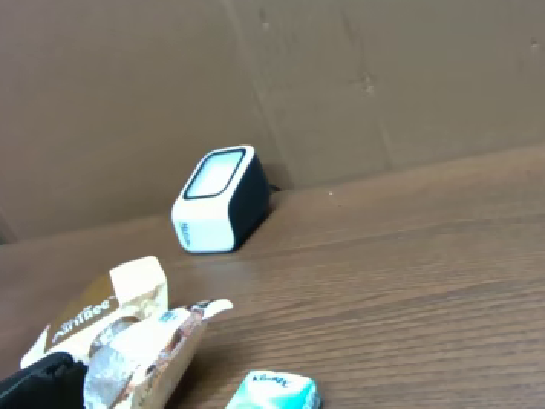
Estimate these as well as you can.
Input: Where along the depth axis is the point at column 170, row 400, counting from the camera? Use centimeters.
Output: 40.9 centimeters
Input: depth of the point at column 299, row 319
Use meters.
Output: 0.437 meters
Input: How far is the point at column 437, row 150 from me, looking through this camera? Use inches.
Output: 23.9 inches
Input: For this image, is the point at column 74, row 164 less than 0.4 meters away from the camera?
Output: no
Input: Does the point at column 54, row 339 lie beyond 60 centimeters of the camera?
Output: no
